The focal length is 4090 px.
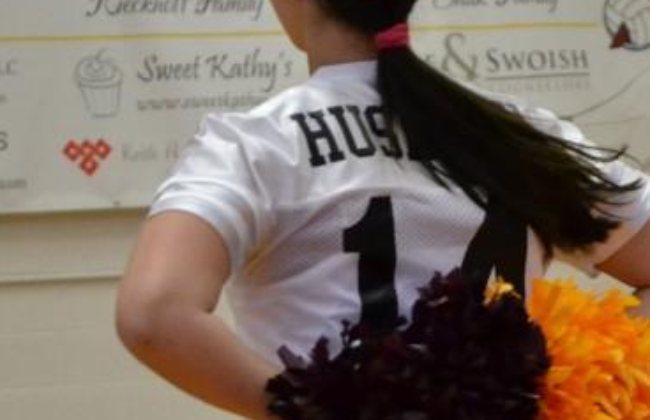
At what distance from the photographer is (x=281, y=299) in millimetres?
4436

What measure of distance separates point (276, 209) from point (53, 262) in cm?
1240

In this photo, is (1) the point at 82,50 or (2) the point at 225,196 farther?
(1) the point at 82,50

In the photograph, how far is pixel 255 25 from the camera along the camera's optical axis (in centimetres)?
1733

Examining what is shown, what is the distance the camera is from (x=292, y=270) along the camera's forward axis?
14.5 ft

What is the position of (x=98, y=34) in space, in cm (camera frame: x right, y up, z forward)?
(-93, 72, 1690)

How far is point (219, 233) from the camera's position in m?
4.25

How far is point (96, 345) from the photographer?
16759 millimetres

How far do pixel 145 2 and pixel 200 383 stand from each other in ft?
42.4

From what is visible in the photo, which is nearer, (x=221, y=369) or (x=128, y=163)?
(x=221, y=369)

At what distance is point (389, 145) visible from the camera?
14.7ft

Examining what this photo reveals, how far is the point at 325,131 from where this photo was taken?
14.7ft

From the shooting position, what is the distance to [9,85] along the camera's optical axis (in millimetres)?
16691

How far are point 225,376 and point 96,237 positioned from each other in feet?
41.6

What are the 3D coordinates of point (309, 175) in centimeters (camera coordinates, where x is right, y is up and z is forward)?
(-2, 4, 441)

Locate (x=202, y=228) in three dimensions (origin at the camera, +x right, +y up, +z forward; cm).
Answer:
(-13, -2, 423)

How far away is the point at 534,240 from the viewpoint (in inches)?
182

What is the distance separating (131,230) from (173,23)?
881 mm

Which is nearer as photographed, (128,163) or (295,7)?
(295,7)

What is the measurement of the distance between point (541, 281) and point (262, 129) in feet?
1.19

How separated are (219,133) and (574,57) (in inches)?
540
